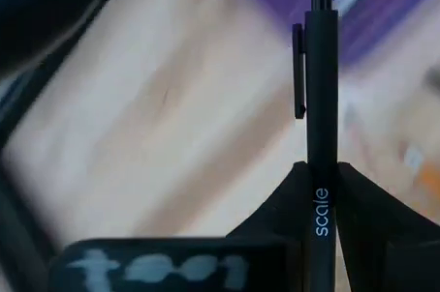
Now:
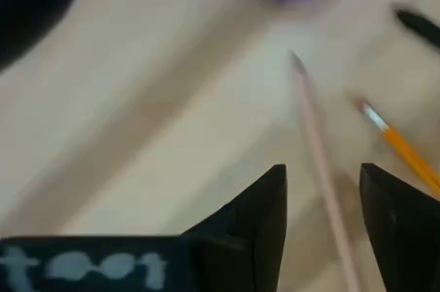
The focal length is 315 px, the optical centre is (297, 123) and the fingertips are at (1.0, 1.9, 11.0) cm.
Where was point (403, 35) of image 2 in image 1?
[438, 92]
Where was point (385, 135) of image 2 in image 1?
[422, 170]
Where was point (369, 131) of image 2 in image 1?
[410, 168]
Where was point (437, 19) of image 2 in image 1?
out of view
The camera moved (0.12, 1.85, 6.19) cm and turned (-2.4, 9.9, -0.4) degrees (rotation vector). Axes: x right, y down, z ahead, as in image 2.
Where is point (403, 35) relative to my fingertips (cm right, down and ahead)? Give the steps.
In image 1: (438, 92)
Lens distortion: small
Without the rotation = (438, 92) rotated by (2.4, -9.9, 0.4) degrees = (378, 82)
Parallax in y = 82 - 35 = 47 px
Pixels from centre = 82 - 123 = -41 px
Depth = (focal length * move down - pixels from centre * move ahead) / parallax = (315 * 1.85 - (-41) * 6.19) / 47 = (582.75 - (-253.79)) / 47 = 836.54 / 47 = 17.8 cm
Right of the camera = (x - centre x) * depth / focal length = (403 - 297) * 17.8 / 315 = 6.0 cm
Down from the camera = (y - centre y) * depth / focal length = (35 - 123) * 17.8 / 315 = -5.0 cm
Offset = (right, down, depth) - fingertips = (6.0, -5.0, 17.8) - (1.0, 1.9, 11.0) = (5.0, -6.9, 6.8) cm
Is that point where the fingertips would close? no
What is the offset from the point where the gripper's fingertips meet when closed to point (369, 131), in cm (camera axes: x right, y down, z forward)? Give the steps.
In image 1: (410, 168)
Lens distortion: small
Without the rotation = (410, 168) rotated by (2.4, -9.9, 0.4) degrees = (351, 153)
Parallax in y = 153 - 131 = 22 px
Pixels from centre = 153 - 123 = 30 px
Depth = (focal length * move down - pixels from centre * move ahead) / parallax = (315 * 1.85 - 30 * 6.19) / 22 = (582.75 - 185.7) / 22 = 397.05 / 22 = 18.0 cm
Right of the camera = (x - centre x) * depth / focal length = (369 - 297) * 18.0 / 315 = 4.1 cm
Down from the camera = (y - centre y) * depth / focal length = (131 - 123) * 18.0 / 315 = 0.5 cm
Offset = (right, down, depth) - fingertips = (4.1, 0.5, 18.0) - (1.0, 1.9, 11.0) = (3.1, -1.4, 7.0) cm
Is that point where the fingertips would close? no
